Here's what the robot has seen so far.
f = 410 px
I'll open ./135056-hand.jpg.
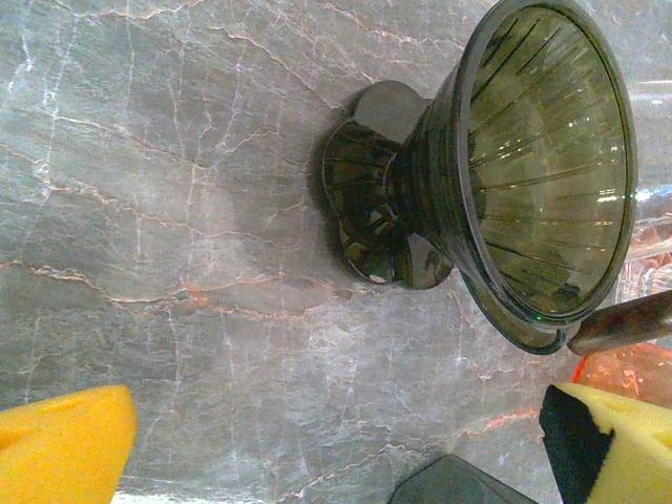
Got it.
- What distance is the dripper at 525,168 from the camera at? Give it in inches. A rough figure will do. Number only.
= 7
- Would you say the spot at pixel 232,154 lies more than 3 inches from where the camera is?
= yes
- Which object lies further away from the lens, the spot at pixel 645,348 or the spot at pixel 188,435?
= spot at pixel 645,348
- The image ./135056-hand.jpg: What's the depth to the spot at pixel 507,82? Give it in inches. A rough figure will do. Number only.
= 6
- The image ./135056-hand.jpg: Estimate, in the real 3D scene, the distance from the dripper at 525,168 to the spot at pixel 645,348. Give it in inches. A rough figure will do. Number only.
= 8
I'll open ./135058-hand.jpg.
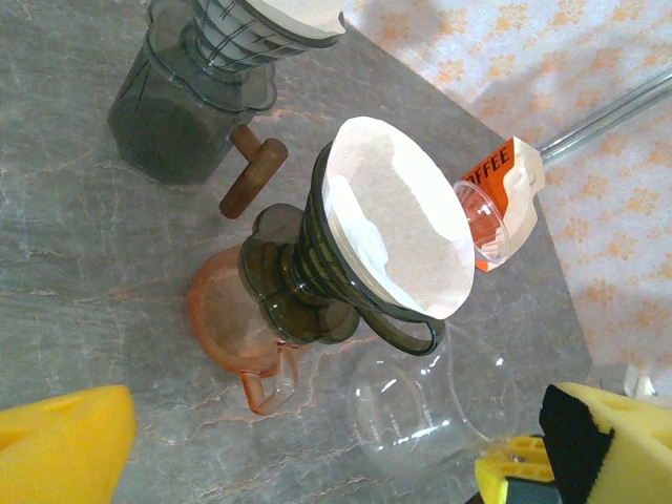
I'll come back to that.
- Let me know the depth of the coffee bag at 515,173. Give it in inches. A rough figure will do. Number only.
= 21
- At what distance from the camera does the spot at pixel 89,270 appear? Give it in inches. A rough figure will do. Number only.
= 11
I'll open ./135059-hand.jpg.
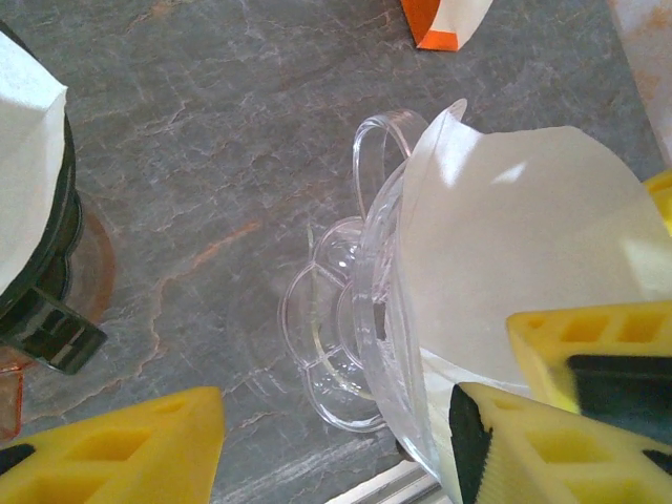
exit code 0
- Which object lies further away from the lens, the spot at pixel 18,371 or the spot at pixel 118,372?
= spot at pixel 118,372
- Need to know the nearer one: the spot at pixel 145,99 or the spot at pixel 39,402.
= spot at pixel 39,402
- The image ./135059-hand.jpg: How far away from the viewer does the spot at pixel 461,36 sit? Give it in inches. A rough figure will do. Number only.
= 15
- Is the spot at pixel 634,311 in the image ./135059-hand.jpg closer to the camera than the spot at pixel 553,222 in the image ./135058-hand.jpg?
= yes
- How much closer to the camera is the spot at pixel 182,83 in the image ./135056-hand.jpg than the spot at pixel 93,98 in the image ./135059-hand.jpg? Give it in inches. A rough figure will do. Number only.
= 4
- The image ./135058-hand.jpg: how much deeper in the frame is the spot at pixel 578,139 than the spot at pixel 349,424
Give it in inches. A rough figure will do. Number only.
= 21
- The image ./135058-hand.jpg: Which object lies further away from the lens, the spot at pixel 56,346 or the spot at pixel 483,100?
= spot at pixel 483,100
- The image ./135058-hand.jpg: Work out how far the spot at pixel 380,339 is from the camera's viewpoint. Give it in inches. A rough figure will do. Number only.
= 16
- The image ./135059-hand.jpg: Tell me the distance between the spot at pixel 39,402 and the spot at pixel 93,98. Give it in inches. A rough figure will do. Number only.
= 7
